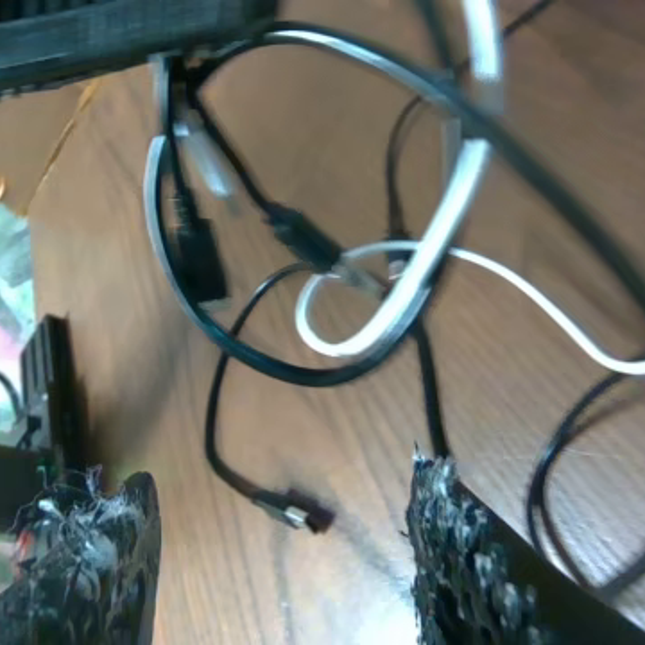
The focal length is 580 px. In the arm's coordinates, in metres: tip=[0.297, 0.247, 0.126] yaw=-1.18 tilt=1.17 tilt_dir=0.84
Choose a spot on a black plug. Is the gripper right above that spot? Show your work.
Black plug: at (287, 507)
Going straight down, the gripper lands at: (587, 599)
Gap right in the image ≈ -0.118 m
Gap up in the image ≈ 0.045 m
Image right, in the arm's axes = (cos(yaw), sin(yaw)) = (cos(-1.18), sin(-1.18)) = (0.381, -0.925)
Image up, in the arm's axes = (-sin(yaw), cos(yaw)) = (0.925, 0.381)
Move = gap right · image right + gap up · image up = -0.118 · (0.381, -0.925) + 0.045 · (0.925, 0.381) = (-0.003, 0.126) m
Target = tip + move = (0.297, 0.247) + (-0.003, 0.126) = (0.294, 0.373) m
Distance to move = √((-0.003)² + 0.126²) = 0.126 m
Lined up (within 0.02 m)? 0.126 ≥ 0.02, so no
